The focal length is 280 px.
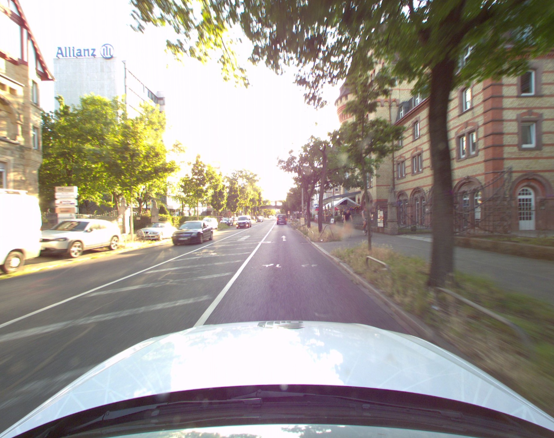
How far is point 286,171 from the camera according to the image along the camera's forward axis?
95.8 ft

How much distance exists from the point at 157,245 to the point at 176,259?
726 centimetres

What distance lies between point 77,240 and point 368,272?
11.8 m

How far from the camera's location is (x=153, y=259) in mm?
10500

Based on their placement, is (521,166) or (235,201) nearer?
(521,166)

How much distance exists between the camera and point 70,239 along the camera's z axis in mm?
11376

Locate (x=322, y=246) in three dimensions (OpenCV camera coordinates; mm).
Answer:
(2283, 1360, 14285)

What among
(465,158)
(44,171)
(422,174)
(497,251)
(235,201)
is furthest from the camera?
(235,201)

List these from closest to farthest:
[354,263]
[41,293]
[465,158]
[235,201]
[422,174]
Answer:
[41,293]
[354,263]
[465,158]
[422,174]
[235,201]

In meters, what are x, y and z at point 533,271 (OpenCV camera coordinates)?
(5.59, 1.13, 6.11)

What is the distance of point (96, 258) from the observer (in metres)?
11.6

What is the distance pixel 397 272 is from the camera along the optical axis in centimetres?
596

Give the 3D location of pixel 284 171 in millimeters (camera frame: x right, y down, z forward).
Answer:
(738, -5098, 29950)

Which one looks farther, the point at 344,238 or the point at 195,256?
the point at 344,238

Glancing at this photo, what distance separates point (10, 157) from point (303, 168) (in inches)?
835

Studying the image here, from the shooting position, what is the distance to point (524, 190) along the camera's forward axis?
18.9 m

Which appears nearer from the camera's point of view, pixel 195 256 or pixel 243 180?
pixel 195 256

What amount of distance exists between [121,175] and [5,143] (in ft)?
26.6

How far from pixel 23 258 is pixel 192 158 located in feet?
88.9

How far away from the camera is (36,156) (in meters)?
21.5

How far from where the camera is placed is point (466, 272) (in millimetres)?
5669

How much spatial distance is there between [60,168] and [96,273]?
109 feet

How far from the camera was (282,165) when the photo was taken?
29394 mm
